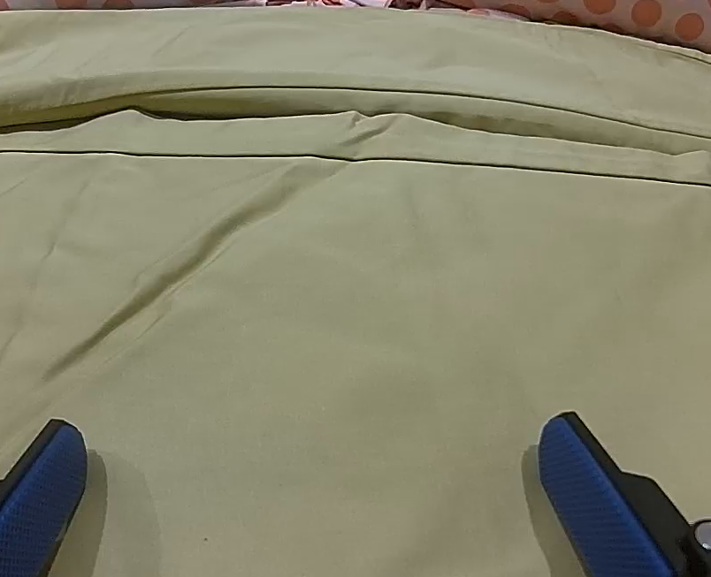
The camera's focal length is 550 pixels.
The distance between the lens and the point at (343, 287) is 153 millimeters.
The distance between the lens and the point at (688, 451) is 115 millimeters.
The distance between the lens and the point at (156, 87) is 220 millimeters.
